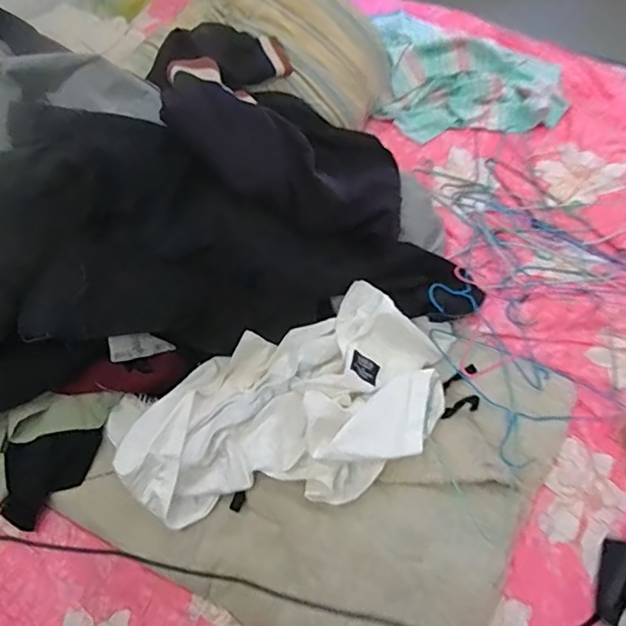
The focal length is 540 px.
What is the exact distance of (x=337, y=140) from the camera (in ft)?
3.567

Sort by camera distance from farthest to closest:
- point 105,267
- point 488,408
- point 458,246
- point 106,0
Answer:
point 106,0 → point 458,246 → point 488,408 → point 105,267

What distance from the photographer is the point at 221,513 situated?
0.958 metres

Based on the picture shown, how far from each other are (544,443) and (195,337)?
66.3cm

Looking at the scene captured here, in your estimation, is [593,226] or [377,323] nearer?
[377,323]

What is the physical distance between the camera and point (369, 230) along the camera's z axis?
1061mm

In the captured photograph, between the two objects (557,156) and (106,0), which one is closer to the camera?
(557,156)

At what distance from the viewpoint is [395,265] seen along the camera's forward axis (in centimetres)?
109.8

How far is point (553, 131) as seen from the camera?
1.378 m

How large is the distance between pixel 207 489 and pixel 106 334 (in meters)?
0.332

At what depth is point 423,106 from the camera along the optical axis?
1413 millimetres

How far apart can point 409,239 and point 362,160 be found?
19.4 centimetres

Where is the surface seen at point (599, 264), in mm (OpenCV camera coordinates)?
(606, -104, 1195)

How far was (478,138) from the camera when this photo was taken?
1.385 meters

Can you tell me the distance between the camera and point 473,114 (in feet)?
4.593

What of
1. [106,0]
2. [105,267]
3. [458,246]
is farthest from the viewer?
[106,0]

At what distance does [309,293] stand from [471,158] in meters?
0.595

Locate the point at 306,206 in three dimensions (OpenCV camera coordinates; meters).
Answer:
(-0.014, -0.206, 1.046)

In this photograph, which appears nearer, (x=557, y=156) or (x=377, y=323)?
(x=377, y=323)

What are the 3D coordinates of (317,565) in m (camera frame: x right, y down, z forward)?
(0.006, 0.418, 0.905)

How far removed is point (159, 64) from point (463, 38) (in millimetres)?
807

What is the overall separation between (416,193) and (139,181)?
54.6 cm

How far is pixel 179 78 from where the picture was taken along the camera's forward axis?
97.5cm
